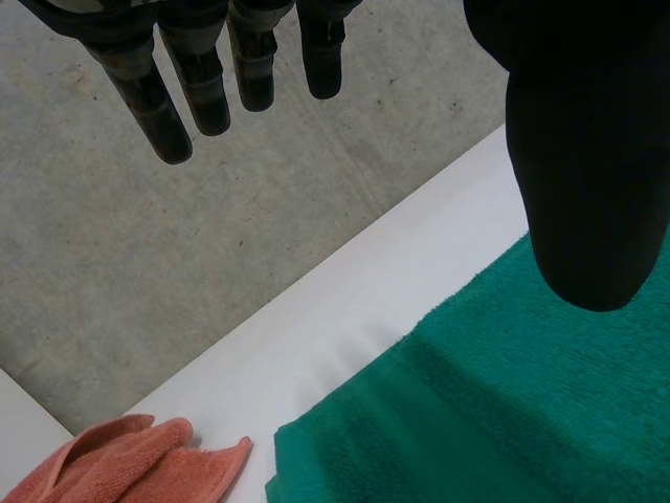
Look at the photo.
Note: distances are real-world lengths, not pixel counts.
- distance the point at (220, 178) and the point at (277, 58)
- About 19.9 centimetres.
- What's the z-distance of the point at (421, 85) from the camera?
- I'd estimate 67.1 centimetres.
- I want to know how far the point at (220, 178) is from the camera.
- Estimated at 60.8 centimetres.
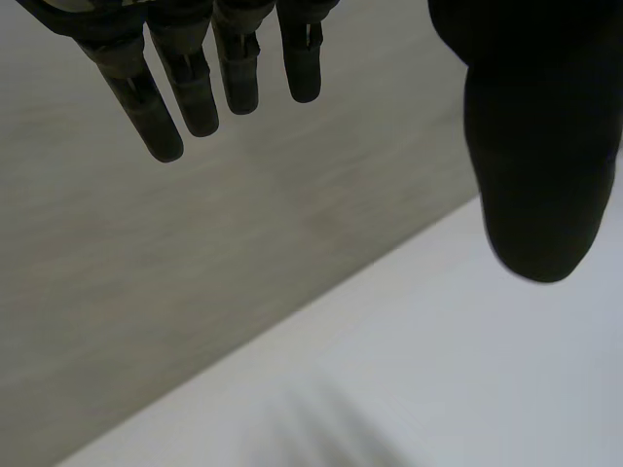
- distance the point at (381, 130) and the point at (525, 415)
- About 51.8 centimetres.
- What's the z-distance of the point at (509, 349) from the camera?
- I'd estimate 28.2 centimetres.
- I want to know how far the point at (381, 130) is from the camera.
- Estimated at 65.7 centimetres.
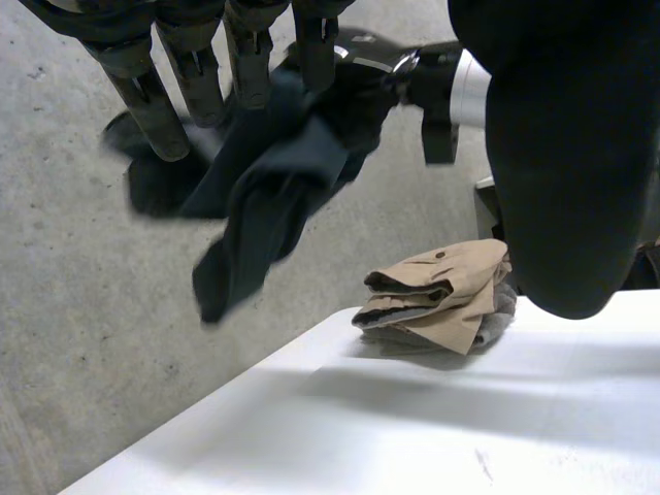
- distance the point at (7, 129) and the point at (547, 463)
- About 74.9 centimetres.
- What's the z-distance of the point at (255, 449) from the camera?
- I'd estimate 49.0 centimetres.
- I want to know how far the point at (367, 451) is from the camera.
- Estimated at 42.2 centimetres.
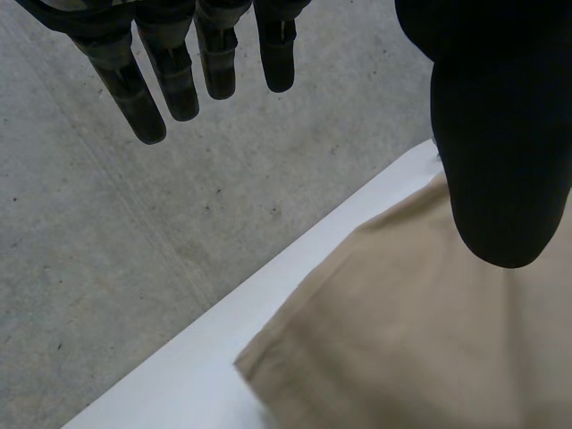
- distance the point at (176, 394) and the point at (73, 231)
- About 31.2 centimetres.
- What's the z-distance of the point at (407, 127) from the camera?
- I'd estimate 90.5 centimetres.
- I want to know how far the point at (250, 17) is from the camera.
- Estimated at 71.9 centimetres.
